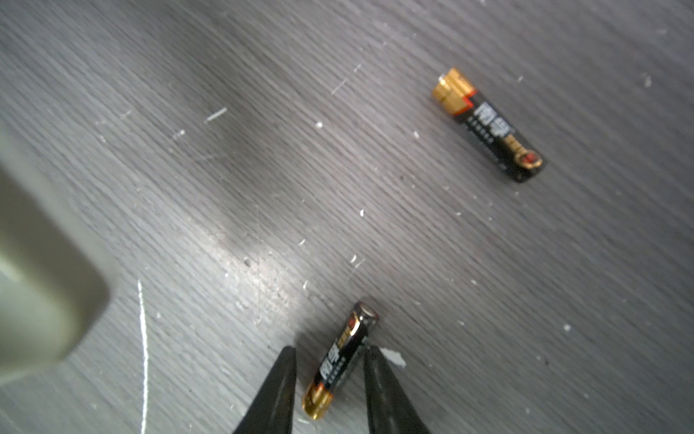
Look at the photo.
Need to know how long the battery near (463, 101) is before moving on. Measure in cm. Round it. Don't use digits.

Four centimetres

Depth estimate for the battery near (463, 101), please. Measure in cm. Round it. Don't use digits.

Eight centimetres

